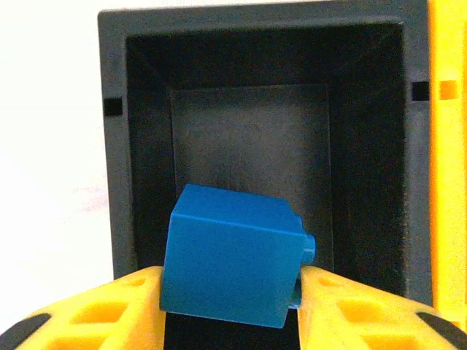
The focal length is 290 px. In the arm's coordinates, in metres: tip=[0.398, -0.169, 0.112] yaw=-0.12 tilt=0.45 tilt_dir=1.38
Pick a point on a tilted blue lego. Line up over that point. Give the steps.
Tilted blue lego: pixel (233, 255)
Spot straight below the gripper: (231, 284)
Error right in the image ~ -0.001 m
Error up in the image ~ 0.013 m
Image right, in the arm's axes = (cos(yaw), sin(yaw)) = (cos(-0.12), sin(-0.12)) = (0.993, -0.120)
Image up, in the arm's axes = (-sin(yaw), cos(yaw)) = (0.120, 0.993)
Move = error right * image right + error up * image up = -0.001 * (0.993, -0.120) + 0.013 * (0.120, 0.993) = (0.001, 0.013) m
New position = tip + move = (0.398, -0.169) + (0.001, 0.013) = (0.399, -0.156) m
Length of the move = sqrt(0.001**2 + 0.013**2) = 0.013 m
Lined up before moving (within 0.02 m)? 0.013 < 0.02, so yes
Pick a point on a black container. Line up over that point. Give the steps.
Black container: pixel (117, 146)
Spot straight below the gripper: (231, 284)
Error right in the image ~ -0.041 m
Error up in the image ~ 0.046 m
Image right, in the arm's axes = (cos(yaw), sin(yaw)) = (cos(-0.12), sin(-0.12)) = (0.993, -0.120)
Image up, in the arm's axes = (-sin(yaw), cos(yaw)) = (0.120, 0.993)
Move = error right * image right + error up * image up = -0.041 * (0.993, -0.120) + 0.046 * (0.120, 0.993) = (-0.035, 0.051) m
New position = tip + move = (0.398, -0.169) + (-0.035, 0.051) = (0.363, -0.118) m
Length of the move = sqrt((-0.035)**2 + 0.051**2) = 0.062 m
Lined up before moving (within 0.02 m)? 0.062 >= 0.02, so no
